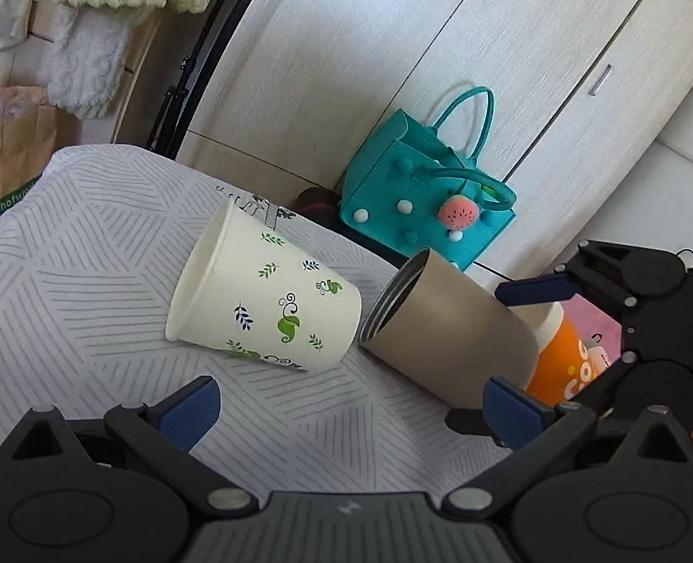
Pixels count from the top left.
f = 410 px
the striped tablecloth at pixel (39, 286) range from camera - 0.15 meters
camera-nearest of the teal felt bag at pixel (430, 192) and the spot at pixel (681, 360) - the spot at pixel (681, 360)
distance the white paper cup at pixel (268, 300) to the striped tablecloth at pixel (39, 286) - 0.11 meters
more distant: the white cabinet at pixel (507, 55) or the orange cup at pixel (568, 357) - the white cabinet
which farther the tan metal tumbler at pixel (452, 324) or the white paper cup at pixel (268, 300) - the tan metal tumbler
